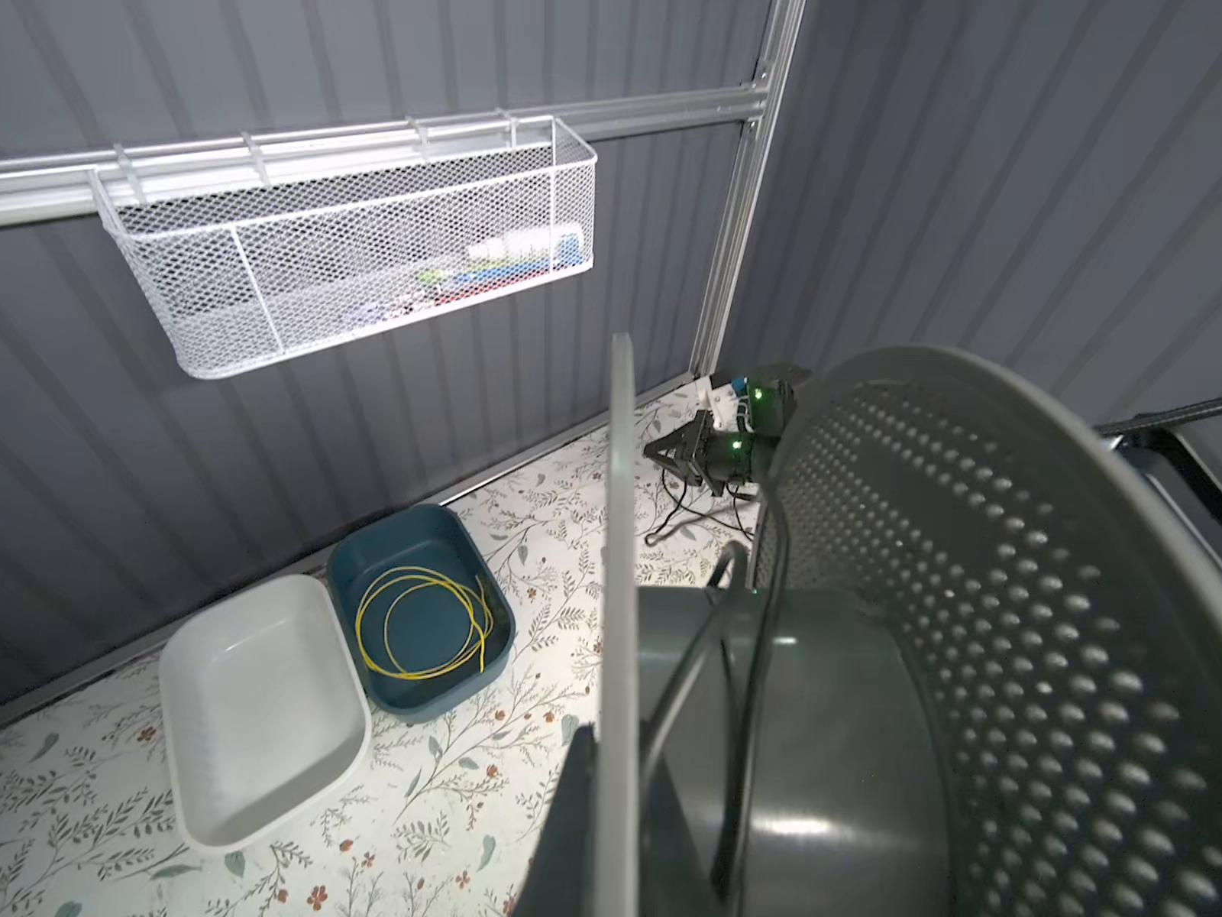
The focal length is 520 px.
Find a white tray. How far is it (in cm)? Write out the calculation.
Location: (266, 714)
Edges: (217, 604), (290, 817)
Size in the image = √((290 − 217)² + (817 − 604)²) = 225 px
Actual size ≈ 22.7 cm
Distance from the camera = focal length × actual size ÷ size in the image = 520 × 22.7 ÷ 225 = 52.5 cm
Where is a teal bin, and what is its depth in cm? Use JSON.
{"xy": [418, 536], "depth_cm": 70.8}
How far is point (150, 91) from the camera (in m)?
0.381
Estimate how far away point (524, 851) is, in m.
0.504
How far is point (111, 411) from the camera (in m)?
0.481
